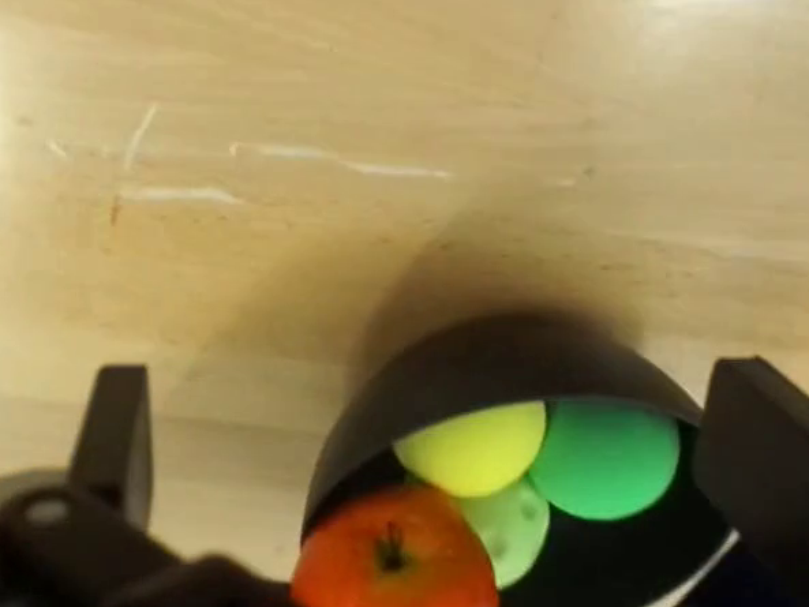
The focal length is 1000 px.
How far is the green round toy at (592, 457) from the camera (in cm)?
38.8
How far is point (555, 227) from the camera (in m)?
0.36
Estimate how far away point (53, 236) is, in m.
0.36
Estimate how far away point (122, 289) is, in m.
0.38
